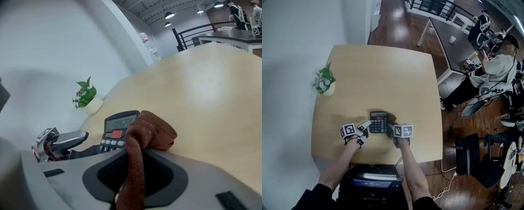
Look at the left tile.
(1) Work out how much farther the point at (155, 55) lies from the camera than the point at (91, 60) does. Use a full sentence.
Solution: With the point at (91, 60) set to zero depth, the point at (155, 55) sits at 37 in.
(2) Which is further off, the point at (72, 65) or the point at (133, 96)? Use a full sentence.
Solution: Between the point at (72, 65) and the point at (133, 96), the object deeper in the scene is the point at (72, 65).
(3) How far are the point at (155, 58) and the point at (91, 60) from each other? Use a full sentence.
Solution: The direct distance between the point at (155, 58) and the point at (91, 60) works out to 59 in.
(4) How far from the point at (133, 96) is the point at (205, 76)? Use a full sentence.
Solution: From the point at (205, 76) to the point at (133, 96) it is 11 in.
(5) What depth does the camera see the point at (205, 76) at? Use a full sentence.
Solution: The camera is separated from the point at (205, 76) by 6 in.
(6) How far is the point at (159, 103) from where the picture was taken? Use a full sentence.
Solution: The point at (159, 103) lies at roughly 8 in from the camera.
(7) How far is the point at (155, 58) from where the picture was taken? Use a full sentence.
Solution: From the viewpoint of this photo, the point at (155, 58) is 65 in away.
